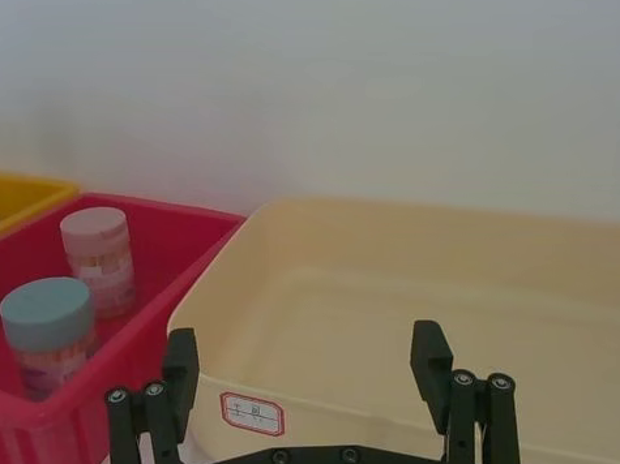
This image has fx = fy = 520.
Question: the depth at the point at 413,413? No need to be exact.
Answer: about 34 centimetres

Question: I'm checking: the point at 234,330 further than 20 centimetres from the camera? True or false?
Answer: true

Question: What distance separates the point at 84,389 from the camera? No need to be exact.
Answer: about 25 centimetres

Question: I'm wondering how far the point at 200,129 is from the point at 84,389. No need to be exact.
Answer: about 28 centimetres

